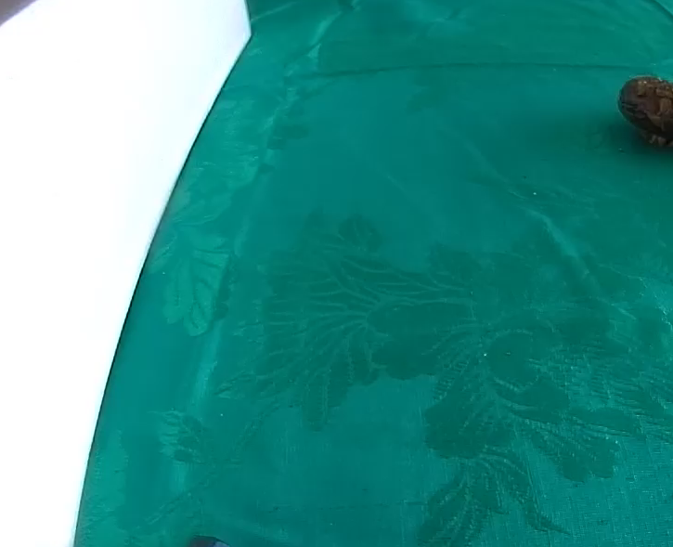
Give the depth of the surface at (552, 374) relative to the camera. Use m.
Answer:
approx. 0.132 meters
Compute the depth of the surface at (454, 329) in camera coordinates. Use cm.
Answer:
approx. 14.9 centimeters
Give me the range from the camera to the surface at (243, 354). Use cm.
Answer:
approx. 15.6 centimeters
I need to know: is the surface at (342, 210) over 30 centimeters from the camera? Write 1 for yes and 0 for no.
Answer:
0
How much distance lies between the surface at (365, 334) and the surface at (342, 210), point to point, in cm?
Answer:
approx. 5.7 centimeters
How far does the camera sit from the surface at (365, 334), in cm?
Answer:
approx. 15.3 centimeters
